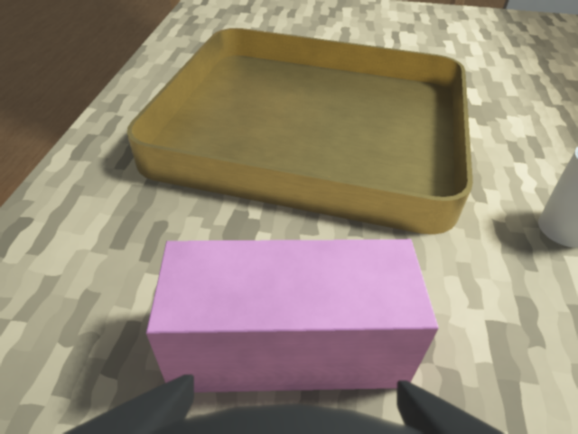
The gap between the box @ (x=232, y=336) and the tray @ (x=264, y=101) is 4 in.
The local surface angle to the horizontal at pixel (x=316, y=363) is 90 deg.
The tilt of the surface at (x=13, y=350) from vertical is 90 deg.
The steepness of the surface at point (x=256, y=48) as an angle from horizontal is 90 deg.
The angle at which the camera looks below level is 45 deg.
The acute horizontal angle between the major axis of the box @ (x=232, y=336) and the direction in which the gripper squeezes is 4 deg.
